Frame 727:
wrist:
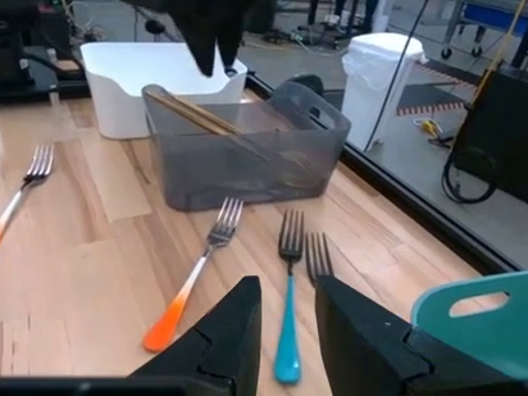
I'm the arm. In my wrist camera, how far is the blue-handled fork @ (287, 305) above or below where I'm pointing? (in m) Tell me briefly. 0.119 m down in the tool frame.
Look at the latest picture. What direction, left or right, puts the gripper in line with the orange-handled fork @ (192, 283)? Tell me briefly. For the orange-handled fork @ (192, 283), it's left.
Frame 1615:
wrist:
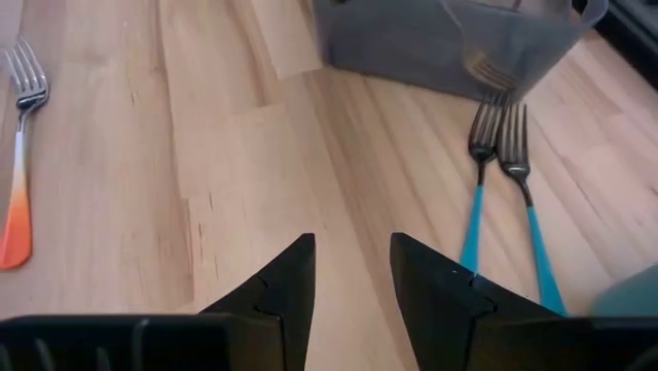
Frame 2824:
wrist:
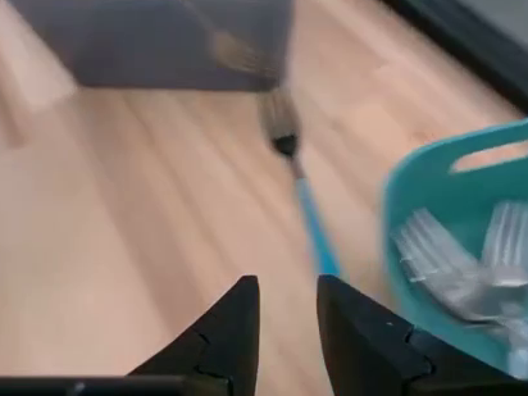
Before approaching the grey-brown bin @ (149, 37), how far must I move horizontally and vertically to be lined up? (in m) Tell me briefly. That's 0.082 m left and 0.072 m up.
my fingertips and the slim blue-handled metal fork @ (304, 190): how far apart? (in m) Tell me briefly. Around 0.168 m to the slim blue-handled metal fork @ (304, 190).
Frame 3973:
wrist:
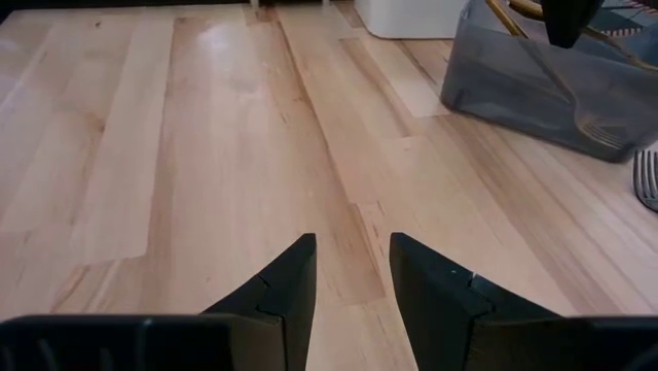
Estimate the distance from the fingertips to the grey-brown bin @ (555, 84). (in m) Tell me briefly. approx 0.267 m
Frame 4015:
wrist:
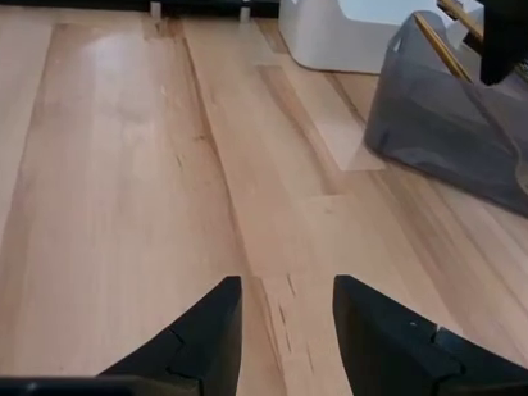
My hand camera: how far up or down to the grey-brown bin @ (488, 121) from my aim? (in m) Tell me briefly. Just 0.019 m up.
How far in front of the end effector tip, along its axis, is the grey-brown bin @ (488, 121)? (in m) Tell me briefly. The grey-brown bin @ (488, 121) is 0.193 m ahead.
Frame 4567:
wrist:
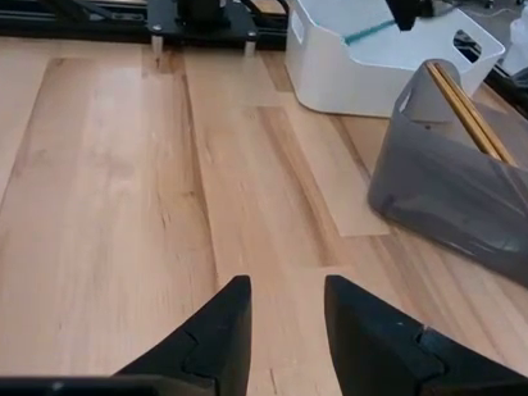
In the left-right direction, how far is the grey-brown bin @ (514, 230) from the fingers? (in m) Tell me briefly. Something like 0.157 m right.
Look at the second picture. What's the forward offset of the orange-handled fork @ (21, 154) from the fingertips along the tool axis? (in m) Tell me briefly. Roughly 0.154 m ahead of the tips.
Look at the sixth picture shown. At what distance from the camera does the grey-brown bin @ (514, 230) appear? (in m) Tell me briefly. 0.267 m, roughly.
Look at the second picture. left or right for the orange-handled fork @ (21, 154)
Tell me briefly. For the orange-handled fork @ (21, 154), it's left.
